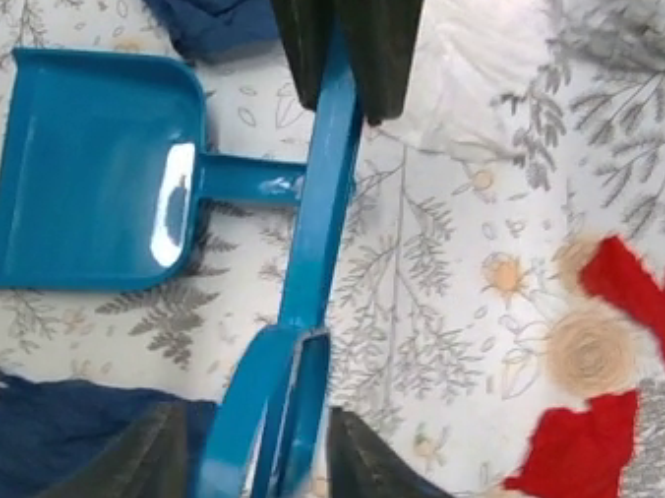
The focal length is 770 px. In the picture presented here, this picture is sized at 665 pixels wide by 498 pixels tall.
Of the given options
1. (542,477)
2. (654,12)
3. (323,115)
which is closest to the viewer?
(323,115)

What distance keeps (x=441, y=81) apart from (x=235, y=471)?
1.003ft

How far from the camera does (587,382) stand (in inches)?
14.44

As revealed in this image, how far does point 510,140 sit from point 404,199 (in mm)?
59

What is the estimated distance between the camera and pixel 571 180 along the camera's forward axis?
38.8cm

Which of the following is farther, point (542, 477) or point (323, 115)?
point (542, 477)

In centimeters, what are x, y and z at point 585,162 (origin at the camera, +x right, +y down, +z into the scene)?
(12.1, -4.1, 39.0)

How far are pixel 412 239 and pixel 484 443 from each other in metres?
0.103

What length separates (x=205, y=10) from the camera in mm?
404

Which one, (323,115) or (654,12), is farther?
(654,12)

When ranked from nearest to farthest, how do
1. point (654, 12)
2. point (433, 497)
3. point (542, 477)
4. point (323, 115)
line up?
1. point (433, 497)
2. point (323, 115)
3. point (542, 477)
4. point (654, 12)

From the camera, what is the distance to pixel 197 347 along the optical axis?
371mm

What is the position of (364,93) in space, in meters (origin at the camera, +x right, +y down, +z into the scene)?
(0.006, -0.031, 0.162)

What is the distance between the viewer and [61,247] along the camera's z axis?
14.97 inches

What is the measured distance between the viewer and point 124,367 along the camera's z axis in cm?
36.9

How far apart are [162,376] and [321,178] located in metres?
0.234

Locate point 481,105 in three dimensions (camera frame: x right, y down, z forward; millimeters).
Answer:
(71, -68, 388)

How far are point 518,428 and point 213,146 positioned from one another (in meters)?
0.202

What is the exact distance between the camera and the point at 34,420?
35.4 centimetres

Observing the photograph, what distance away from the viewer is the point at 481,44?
400 mm

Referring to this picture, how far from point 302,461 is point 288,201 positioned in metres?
0.212

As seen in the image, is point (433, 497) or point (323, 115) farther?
point (323, 115)

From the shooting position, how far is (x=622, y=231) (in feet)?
1.255
